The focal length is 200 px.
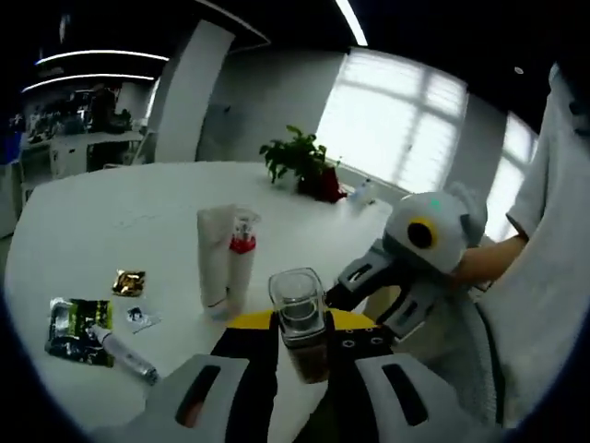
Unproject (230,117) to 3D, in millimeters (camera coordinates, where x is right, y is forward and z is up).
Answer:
(-1193, 2899, 1795)

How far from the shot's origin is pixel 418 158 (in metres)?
1.946

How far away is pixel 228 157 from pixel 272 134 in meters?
0.948

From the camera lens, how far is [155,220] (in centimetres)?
43.4

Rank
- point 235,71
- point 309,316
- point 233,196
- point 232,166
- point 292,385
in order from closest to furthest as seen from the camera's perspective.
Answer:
point 309,316
point 292,385
point 233,196
point 232,166
point 235,71

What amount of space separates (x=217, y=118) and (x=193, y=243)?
346.8 centimetres

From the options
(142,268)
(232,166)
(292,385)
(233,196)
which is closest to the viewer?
(292,385)

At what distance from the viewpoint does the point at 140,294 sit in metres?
0.234

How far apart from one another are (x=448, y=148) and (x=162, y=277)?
2707mm

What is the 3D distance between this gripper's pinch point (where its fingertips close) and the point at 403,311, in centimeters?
9.1

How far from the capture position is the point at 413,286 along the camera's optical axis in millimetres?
143

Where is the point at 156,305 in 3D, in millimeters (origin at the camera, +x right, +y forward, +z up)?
(-235, 236, -138)

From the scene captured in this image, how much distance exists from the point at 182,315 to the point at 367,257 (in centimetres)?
28.4

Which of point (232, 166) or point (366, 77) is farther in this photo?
point (366, 77)

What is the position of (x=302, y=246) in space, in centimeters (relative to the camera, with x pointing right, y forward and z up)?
(1.2, 56.5, -7.4)

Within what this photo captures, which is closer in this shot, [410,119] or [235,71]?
[410,119]

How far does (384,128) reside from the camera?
2045 mm

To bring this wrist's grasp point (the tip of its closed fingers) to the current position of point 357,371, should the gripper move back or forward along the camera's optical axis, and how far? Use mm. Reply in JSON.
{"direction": "back", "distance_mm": 75}

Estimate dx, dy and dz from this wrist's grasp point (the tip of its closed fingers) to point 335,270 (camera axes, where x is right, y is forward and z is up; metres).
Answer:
(0.098, 0.372, -0.080)

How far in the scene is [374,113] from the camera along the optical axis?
2.042m

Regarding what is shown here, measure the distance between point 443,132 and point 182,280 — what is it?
2.701 metres

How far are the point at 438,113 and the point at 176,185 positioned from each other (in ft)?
8.869

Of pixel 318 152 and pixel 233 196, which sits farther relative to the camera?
pixel 318 152

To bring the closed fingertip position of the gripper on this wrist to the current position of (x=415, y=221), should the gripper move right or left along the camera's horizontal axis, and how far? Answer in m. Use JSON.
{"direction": "right", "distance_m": 0.091}

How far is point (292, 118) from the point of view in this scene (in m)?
2.496

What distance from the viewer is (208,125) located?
3116 mm

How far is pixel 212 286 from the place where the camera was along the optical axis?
0.238 m
